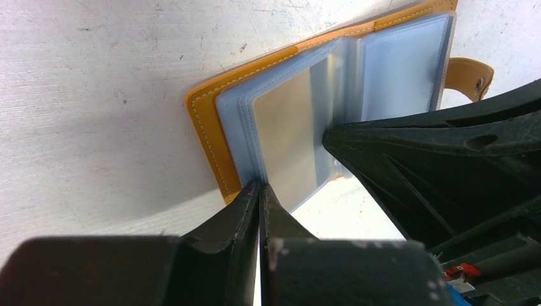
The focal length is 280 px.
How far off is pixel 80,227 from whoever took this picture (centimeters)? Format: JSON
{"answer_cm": 12.4}

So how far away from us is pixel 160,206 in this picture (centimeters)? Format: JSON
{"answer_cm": 14.0}

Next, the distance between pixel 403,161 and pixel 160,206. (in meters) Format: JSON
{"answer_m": 0.123}

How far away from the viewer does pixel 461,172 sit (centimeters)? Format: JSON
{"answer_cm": 11.4}

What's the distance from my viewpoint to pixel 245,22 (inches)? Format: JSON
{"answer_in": 4.4}

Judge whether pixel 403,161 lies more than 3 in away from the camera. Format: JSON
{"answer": true}

